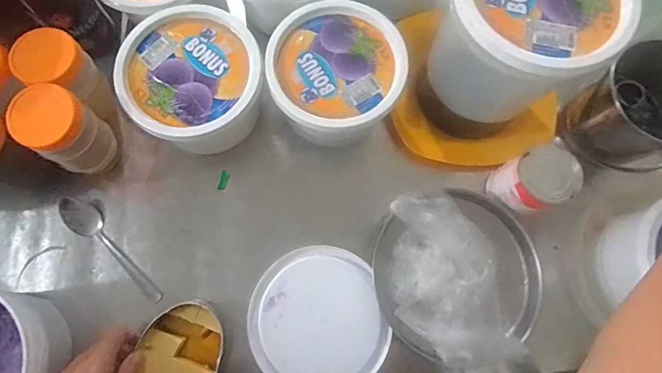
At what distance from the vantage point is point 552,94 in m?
0.622

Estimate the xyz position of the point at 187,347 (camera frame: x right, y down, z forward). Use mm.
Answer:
(-173, 192, 509)

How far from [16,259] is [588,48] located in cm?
69.9

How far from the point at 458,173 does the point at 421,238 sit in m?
0.136

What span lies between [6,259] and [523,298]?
2.169ft

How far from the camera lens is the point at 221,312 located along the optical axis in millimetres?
539

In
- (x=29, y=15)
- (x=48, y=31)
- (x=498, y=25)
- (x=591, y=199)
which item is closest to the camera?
(x=498, y=25)

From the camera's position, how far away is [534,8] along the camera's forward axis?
39.6 cm

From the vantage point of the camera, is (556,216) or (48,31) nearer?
(48,31)

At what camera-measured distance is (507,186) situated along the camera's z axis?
0.523 m

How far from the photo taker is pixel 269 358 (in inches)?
20.23

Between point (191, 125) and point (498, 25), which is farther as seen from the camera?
point (191, 125)

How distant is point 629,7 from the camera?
38.8 cm

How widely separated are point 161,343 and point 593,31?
0.567m

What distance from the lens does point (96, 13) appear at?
55.2 cm

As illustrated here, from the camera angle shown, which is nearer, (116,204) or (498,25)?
(498,25)

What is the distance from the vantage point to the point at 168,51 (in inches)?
19.91

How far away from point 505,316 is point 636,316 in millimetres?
216

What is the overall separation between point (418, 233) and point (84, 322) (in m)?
0.426

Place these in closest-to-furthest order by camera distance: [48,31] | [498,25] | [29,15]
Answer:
1. [498,25]
2. [48,31]
3. [29,15]

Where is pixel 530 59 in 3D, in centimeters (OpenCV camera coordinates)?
(18.8, -12.1, 38.9)

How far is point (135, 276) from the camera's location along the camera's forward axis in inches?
21.07

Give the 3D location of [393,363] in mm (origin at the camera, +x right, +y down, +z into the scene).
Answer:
(104, 292, 713)
